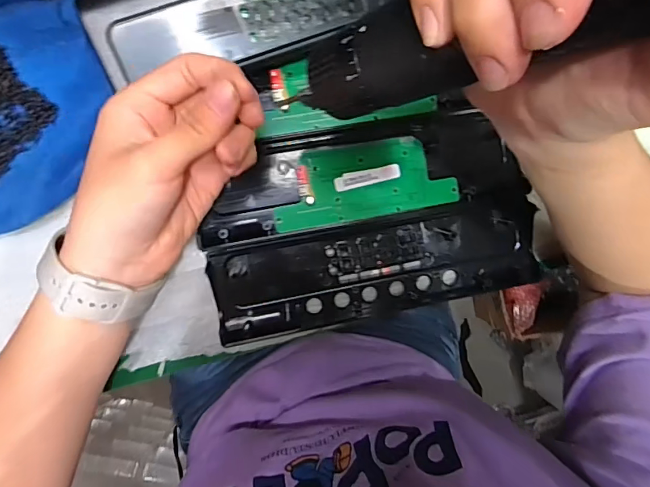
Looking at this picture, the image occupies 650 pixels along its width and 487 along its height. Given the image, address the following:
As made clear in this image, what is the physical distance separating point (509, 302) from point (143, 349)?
2.596 feet

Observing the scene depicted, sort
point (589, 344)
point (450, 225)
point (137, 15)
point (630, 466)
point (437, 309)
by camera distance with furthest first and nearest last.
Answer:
point (437, 309) → point (450, 225) → point (589, 344) → point (137, 15) → point (630, 466)

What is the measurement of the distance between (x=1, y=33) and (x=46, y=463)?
282mm

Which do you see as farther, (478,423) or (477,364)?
(477,364)

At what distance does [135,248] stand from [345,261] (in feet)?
0.510

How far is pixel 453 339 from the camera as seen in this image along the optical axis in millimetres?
591

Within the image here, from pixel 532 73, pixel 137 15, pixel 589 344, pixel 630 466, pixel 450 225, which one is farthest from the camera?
pixel 450 225

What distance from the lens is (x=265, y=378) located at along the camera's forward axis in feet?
1.508

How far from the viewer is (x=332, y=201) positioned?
330mm

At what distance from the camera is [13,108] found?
0.318 meters

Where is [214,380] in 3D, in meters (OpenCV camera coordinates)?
(-0.128, 0.161, 0.534)

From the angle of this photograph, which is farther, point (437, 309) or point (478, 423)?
point (437, 309)

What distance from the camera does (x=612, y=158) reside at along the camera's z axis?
0.173m

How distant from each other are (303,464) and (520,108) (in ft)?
0.876

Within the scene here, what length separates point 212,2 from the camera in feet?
0.877

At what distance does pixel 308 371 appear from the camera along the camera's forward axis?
0.450 meters

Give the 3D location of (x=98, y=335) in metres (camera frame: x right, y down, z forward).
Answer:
(-0.123, 0.050, 0.252)

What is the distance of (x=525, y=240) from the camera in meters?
0.349

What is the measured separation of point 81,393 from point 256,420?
19.6 cm

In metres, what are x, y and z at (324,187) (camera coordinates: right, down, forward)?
(0.000, -0.041, 0.329)

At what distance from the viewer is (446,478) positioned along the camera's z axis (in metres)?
0.260

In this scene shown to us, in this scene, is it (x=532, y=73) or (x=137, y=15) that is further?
(x=137, y=15)

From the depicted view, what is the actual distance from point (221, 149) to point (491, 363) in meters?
1.149
